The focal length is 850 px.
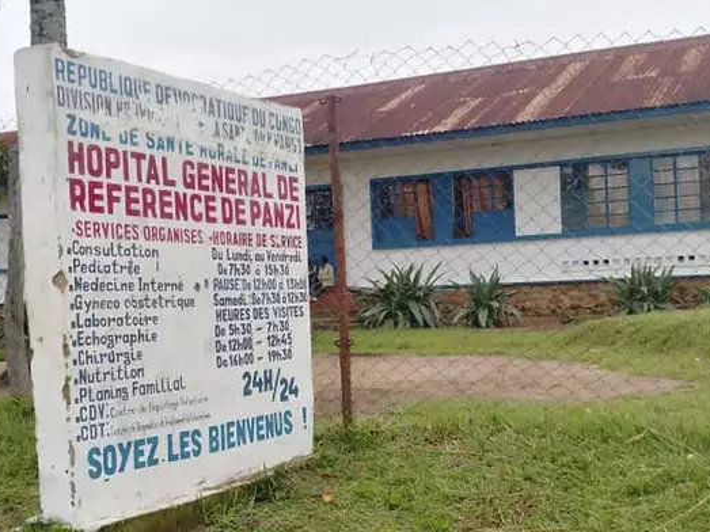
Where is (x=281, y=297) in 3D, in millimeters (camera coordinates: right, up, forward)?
(-354, -154, 4103)

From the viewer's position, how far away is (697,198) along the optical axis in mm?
12672

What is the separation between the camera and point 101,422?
317 cm

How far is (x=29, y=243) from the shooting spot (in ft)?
10.1

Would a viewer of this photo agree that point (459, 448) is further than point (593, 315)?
No

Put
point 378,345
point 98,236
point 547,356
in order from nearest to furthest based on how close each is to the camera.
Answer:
point 98,236 < point 547,356 < point 378,345

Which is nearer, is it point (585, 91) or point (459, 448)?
point (459, 448)

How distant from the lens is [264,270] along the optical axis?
401 cm

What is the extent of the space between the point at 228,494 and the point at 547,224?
408 inches

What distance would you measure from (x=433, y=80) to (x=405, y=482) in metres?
13.9

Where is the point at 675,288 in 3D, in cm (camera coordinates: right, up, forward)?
(470, -33, 1232)

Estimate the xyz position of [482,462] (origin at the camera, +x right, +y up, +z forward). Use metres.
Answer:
(0.59, -0.90, 3.89)

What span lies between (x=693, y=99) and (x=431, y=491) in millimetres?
9508

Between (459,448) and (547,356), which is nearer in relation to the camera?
(459,448)

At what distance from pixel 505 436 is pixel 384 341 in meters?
6.51

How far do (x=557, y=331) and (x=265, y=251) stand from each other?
7.24 meters

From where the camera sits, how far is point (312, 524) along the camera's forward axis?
3.47 metres

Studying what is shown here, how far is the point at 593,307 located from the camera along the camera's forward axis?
12.9 meters

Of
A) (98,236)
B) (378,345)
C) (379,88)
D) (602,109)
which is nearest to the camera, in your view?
(98,236)

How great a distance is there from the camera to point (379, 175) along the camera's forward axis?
14275mm

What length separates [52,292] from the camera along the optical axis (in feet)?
9.96

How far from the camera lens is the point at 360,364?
27.8ft

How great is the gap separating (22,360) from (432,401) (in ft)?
10.2
